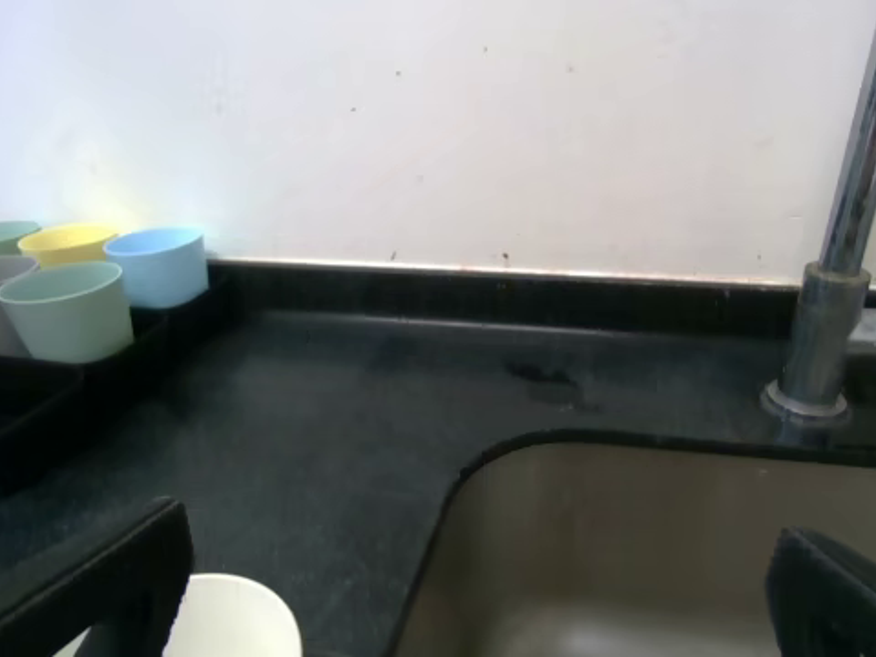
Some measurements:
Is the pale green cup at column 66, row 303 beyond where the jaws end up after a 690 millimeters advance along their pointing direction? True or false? false
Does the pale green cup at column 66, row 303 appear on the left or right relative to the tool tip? Left, as far as I can tell.
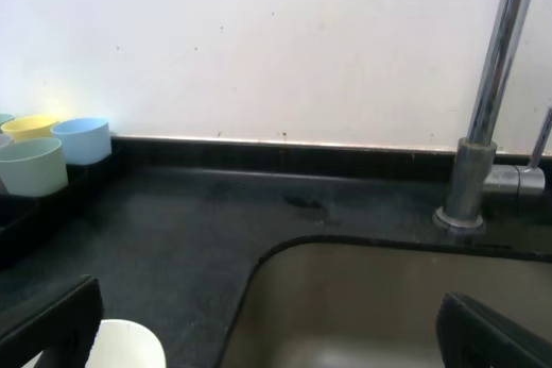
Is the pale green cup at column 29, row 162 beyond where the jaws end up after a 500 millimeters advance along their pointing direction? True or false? false
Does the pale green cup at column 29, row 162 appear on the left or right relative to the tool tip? Left, as far as I can tell.
